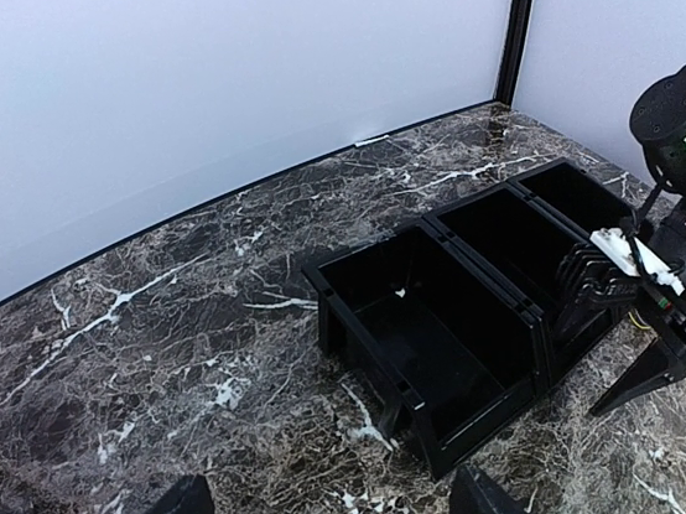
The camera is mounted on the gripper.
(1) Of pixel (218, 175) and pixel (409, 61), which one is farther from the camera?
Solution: Pixel (409, 61).
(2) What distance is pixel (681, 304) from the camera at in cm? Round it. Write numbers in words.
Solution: Twenty-one centimetres.
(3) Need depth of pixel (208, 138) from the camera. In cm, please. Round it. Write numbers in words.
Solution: Forty-nine centimetres.
